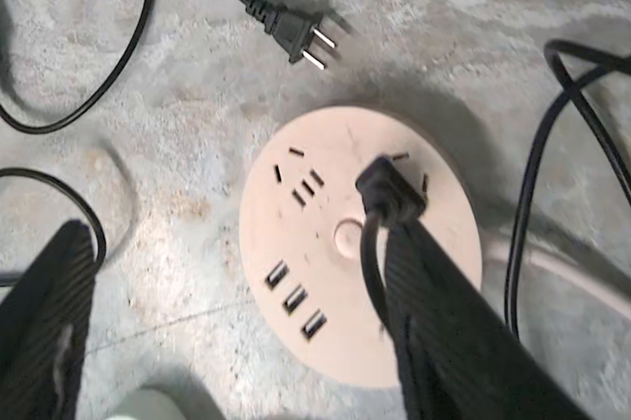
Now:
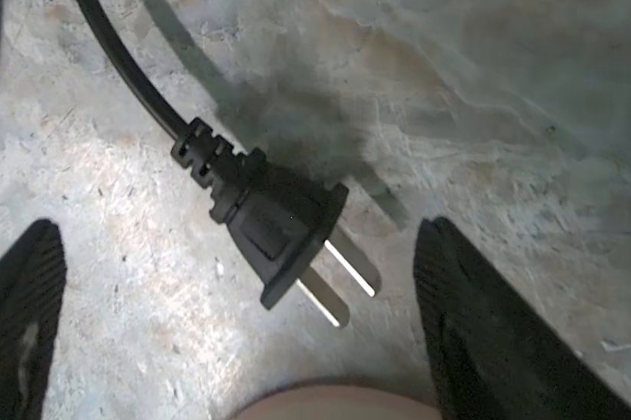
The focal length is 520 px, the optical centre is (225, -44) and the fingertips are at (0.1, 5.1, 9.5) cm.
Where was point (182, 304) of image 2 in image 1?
[254, 93]
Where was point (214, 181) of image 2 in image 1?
[263, 14]
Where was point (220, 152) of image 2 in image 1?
[266, 5]
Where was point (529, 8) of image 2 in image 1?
out of view
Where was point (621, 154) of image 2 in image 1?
out of view
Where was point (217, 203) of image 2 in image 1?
[265, 24]
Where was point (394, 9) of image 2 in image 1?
out of view
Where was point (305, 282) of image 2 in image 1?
[309, 52]
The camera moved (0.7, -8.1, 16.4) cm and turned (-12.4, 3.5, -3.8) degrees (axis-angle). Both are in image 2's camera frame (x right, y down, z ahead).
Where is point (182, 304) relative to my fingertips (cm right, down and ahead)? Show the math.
Same point in image 1: (254, 93)
Lens distortion: small
With the camera's turn undone = (254, 93) rotated by (12.4, -3.5, 3.8) degrees = (217, -22)
Shift in y = -22 - 304 = -326 px
Pixels from centre = -22 - (-44) = 22 px
Depth = (focal length * move down - pixels from centre * move ahead) / shift = (520 * (-8.1) - 22 * 16.4) / (-326) = (-4212 - 360.8) / (-326) = -4572.8 / (-326) = 14.0 cm
Right of the camera ≈ -1.2 cm
Down from the camera ≈ 8.8 cm
Offset = (right, down, depth) - fingertips = (-1.2, 8.8, 14.0) - (0.1, 5.1, 9.5) = (-1.3, 3.7, 4.5) cm
Between the fingers? no
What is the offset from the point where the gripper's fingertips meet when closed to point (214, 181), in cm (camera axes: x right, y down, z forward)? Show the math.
Same point in image 1: (263, 14)
Lens distortion: small
With the camera's turn undone = (263, 14) rotated by (12.4, -3.5, 3.8) degrees = (231, -98)
Shift in y = -98 - 181 = -279 px
Pixels from centre = -98 - (-44) = -54 px
Depth = (focal length * move down - pixels from centre * move ahead) / shift = (520 * (-8.1) - (-54) * 16.4) / (-279) = (-4212 - (-885.6)) / (-279) = -3326.4 / (-279) = 11.9 cm
Right of the camera ≈ -0.2 cm
Down from the camera ≈ 4.8 cm
Offset = (right, down, depth) - fingertips = (-0.2, 4.8, 11.9) - (0.1, 5.1, 9.5) = (-0.3, -0.3, 2.4) cm
Between the fingers? no
